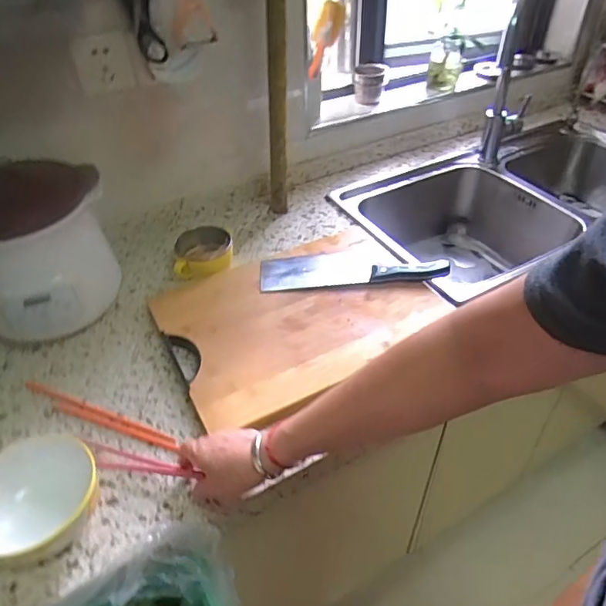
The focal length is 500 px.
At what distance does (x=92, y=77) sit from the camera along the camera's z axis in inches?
30.12

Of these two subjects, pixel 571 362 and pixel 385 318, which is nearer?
pixel 571 362

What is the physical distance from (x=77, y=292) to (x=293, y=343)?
30.5 cm

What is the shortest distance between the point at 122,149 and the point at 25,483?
0.569m

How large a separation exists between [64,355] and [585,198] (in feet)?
4.182

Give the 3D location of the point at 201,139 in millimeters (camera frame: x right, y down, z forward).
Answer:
(-188, -305, 922)

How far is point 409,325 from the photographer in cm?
71.4

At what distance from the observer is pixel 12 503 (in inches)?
20.40

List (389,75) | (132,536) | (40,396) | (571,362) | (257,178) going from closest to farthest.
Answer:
1. (571,362)
2. (132,536)
3. (40,396)
4. (257,178)
5. (389,75)

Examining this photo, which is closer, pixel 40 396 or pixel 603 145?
pixel 40 396

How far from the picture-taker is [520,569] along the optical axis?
3.953ft

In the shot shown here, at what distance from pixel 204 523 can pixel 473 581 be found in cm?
92.3

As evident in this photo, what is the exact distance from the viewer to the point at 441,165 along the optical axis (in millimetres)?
1134

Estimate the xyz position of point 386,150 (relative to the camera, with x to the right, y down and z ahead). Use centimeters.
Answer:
(19.1, -34.9, 113.5)

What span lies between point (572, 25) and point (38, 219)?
145.7 centimetres

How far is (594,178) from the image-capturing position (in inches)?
49.60

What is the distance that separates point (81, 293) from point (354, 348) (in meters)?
0.386

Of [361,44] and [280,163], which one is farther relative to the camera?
[361,44]

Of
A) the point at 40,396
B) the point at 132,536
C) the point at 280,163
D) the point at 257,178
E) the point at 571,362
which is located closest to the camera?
the point at 571,362

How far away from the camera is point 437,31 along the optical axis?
1203 millimetres

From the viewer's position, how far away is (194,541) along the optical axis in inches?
19.66

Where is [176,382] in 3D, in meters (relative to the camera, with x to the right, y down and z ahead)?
(-0.171, 0.107, 0.673)

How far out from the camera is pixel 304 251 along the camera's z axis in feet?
2.774
